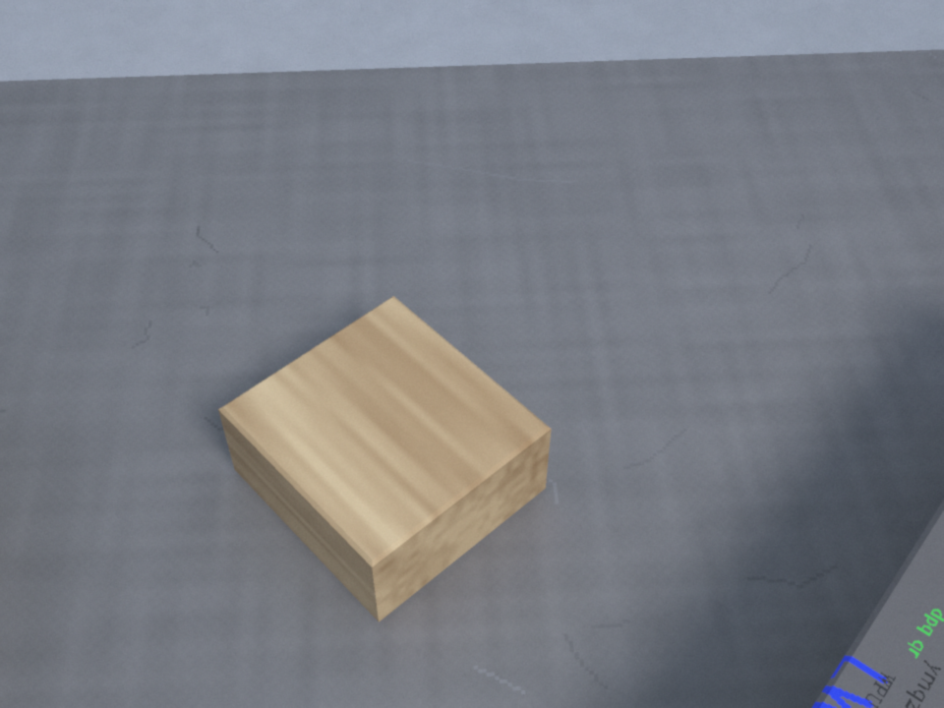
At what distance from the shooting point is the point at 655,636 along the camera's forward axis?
0.643 feet

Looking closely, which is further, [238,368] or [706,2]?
[706,2]

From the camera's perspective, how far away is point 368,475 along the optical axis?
193mm

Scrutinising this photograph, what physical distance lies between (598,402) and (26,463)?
0.110 metres

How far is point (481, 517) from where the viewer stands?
0.201 m

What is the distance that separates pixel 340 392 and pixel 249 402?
16 mm

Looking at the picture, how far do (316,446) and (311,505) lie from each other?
11mm

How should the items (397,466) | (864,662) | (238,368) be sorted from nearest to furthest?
(864,662) < (397,466) < (238,368)

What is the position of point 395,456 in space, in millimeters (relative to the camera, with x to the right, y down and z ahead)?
(-13, 17, 195)

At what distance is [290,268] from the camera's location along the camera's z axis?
25.1 centimetres

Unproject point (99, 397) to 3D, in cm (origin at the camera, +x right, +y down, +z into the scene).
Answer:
(-7.3, 0.9, 22.8)

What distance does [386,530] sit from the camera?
0.186 m

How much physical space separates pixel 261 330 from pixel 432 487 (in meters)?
0.066

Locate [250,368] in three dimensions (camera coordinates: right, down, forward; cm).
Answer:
(-4.5, 0.3, 23.3)

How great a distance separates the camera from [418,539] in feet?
0.618

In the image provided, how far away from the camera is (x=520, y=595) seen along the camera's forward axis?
20.1 centimetres

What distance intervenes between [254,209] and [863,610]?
0.153 m

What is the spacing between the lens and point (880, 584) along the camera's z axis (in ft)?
0.665

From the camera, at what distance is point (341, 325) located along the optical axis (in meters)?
0.240

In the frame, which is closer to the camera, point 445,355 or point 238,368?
point 445,355

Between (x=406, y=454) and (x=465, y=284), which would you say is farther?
(x=465, y=284)

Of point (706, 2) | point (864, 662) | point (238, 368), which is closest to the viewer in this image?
point (864, 662)

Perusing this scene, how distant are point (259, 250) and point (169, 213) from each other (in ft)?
0.080
